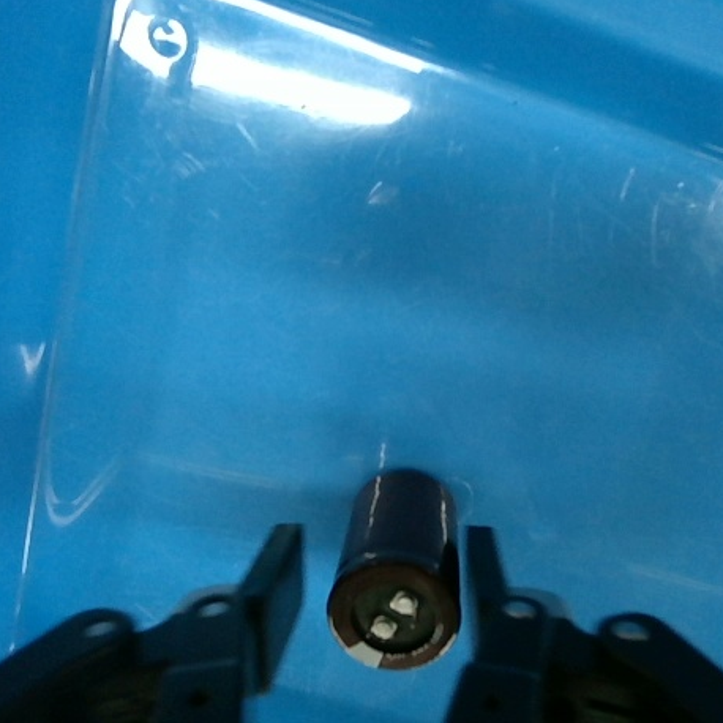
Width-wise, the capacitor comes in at 2.8 centimeters.
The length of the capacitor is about 4.9 centimeters.
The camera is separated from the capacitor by 13.7 centimeters.
